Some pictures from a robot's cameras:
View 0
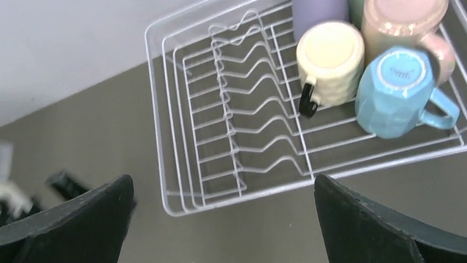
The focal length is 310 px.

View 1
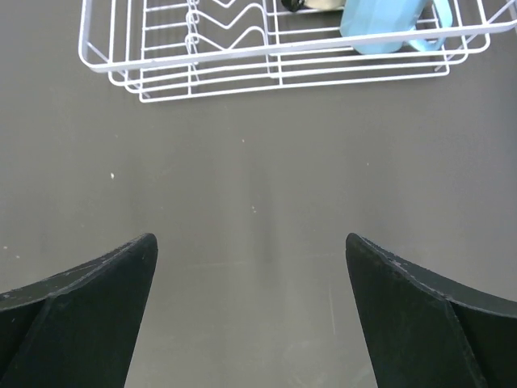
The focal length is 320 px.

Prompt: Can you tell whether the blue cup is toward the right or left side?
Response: right

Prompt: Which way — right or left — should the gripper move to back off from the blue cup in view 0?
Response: left

